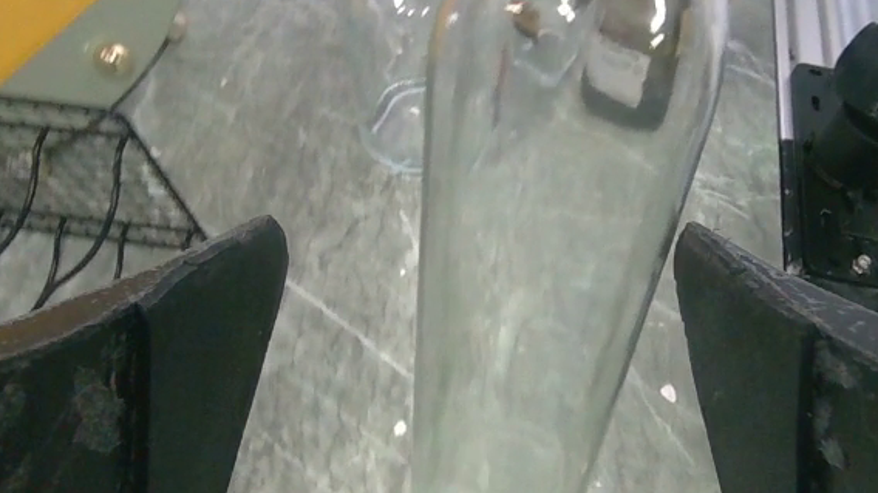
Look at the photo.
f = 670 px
If this photo were flipped vertically, which side would the rack at 13,190 be on, right or left?
A) right B) left
=> B)
To push the rack at 13,190 off the nearer of the photo's left and right edges, which side of it do I poke, left or right?
A) right B) left
=> A)
